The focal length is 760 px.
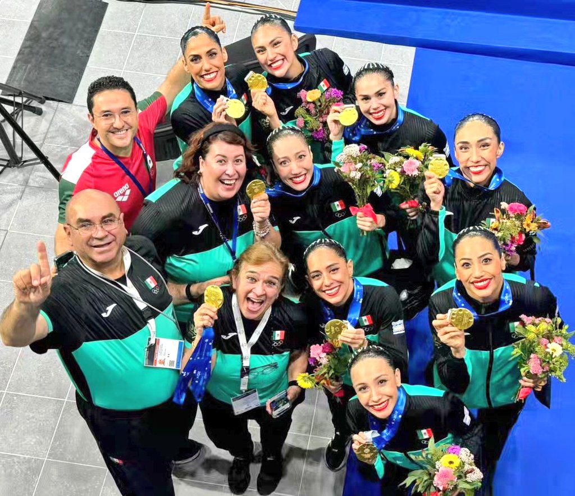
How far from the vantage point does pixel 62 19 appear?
789 centimetres

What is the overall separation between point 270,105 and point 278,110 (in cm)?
34

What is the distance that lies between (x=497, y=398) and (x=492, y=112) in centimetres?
319

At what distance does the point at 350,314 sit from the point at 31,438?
2.71 meters

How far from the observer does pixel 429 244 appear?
4820 millimetres

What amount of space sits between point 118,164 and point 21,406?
210cm

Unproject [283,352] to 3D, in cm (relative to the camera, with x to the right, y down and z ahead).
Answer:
(-2, 61, 440)

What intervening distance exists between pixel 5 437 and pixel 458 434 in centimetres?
334

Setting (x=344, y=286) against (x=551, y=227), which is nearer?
(x=344, y=286)

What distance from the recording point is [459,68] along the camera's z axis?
7266 mm

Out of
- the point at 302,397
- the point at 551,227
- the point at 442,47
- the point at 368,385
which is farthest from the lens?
the point at 442,47

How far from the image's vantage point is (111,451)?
442cm

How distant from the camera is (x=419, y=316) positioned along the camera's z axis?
5.63 meters

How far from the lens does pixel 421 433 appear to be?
4.12 metres

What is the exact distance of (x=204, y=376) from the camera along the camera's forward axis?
14.1ft

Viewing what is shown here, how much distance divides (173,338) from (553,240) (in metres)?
3.35

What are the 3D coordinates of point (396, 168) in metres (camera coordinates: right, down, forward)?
(0.69, -0.50, 4.76)

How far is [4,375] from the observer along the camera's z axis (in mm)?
5840

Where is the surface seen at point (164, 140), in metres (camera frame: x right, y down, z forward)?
(-1.02, -0.90, 6.33)

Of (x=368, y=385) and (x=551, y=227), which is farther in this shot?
(x=551, y=227)

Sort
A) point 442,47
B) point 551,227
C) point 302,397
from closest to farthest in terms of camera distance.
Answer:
point 302,397
point 551,227
point 442,47

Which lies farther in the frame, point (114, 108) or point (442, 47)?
point (442, 47)

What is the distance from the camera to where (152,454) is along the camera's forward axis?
14.8 feet
